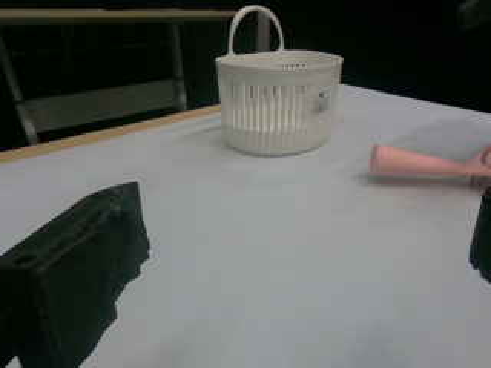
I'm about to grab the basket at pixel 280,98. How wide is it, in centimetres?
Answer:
around 14.3 centimetres
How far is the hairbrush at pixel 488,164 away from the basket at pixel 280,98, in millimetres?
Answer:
around 217 millimetres
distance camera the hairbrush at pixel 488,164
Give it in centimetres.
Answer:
around 32.2 centimetres
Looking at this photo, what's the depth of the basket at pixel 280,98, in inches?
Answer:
around 13.9 inches
